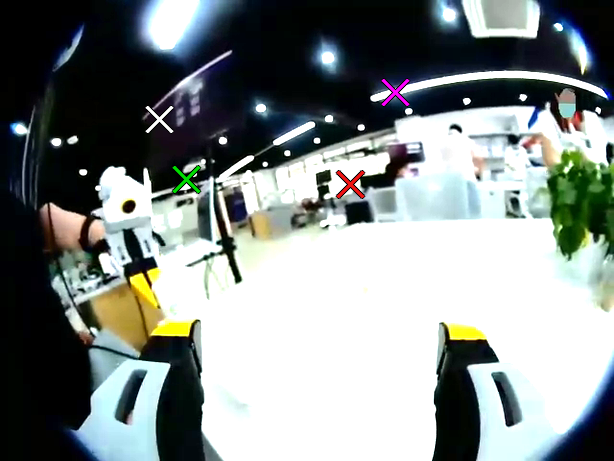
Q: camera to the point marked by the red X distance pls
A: 5459 millimeters.
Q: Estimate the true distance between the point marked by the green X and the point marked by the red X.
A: 4865 millimeters.
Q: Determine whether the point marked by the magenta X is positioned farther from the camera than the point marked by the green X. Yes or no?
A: No.
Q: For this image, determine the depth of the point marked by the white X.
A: 585 millimeters.
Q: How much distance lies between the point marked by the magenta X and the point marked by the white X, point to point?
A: 3658 millimeters.
